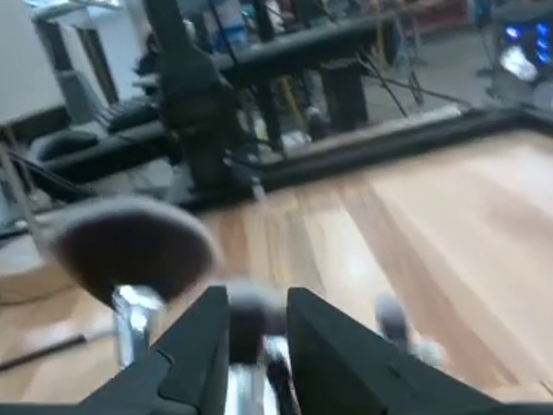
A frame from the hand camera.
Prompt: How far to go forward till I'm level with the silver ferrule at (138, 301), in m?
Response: Around 0.068 m to go.

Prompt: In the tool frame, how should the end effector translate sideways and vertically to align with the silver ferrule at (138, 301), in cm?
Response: Shift 3.9 cm to the left and 4.0 cm down.

